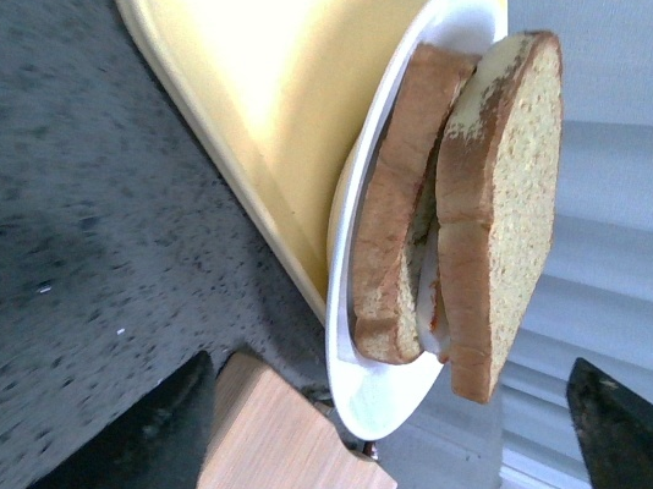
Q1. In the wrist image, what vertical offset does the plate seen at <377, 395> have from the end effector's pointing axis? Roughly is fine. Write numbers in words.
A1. down by nine centimetres

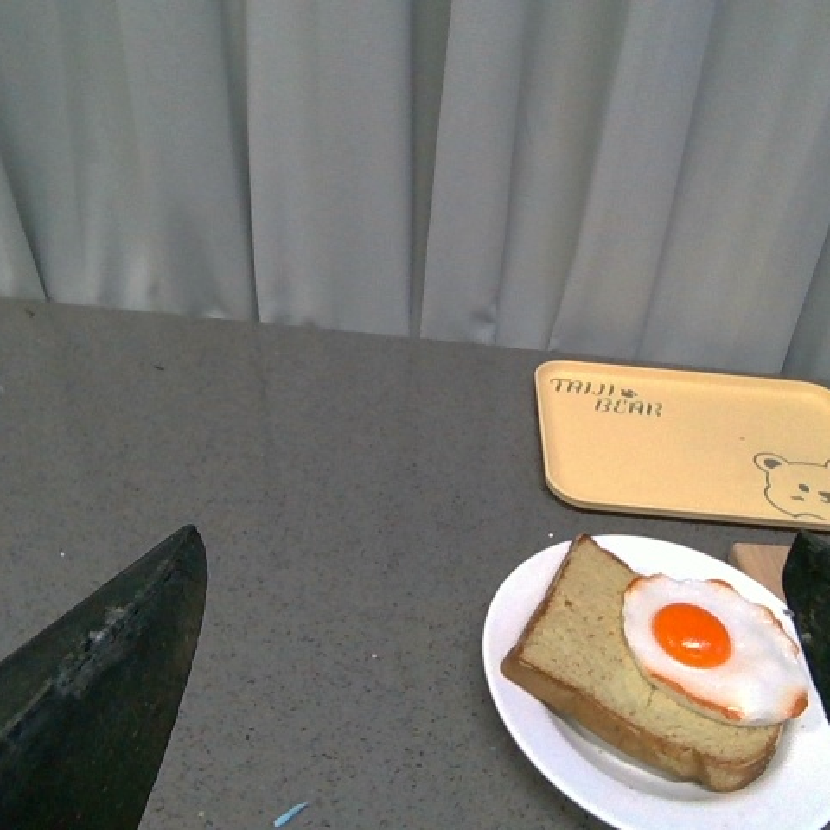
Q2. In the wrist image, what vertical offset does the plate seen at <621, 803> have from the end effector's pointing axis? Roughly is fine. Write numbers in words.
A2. down by twenty-four centimetres

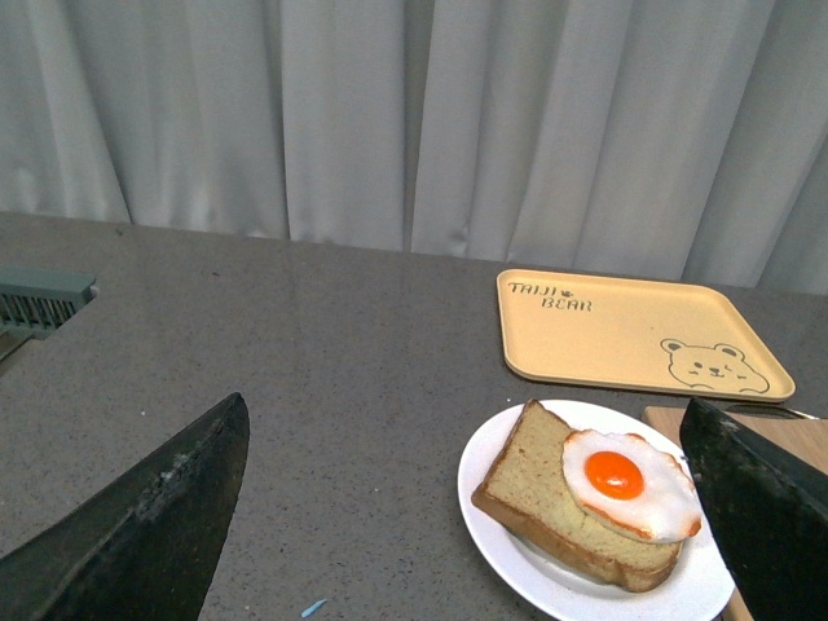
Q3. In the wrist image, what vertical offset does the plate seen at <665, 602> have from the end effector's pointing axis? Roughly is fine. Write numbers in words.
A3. down by twenty-five centimetres

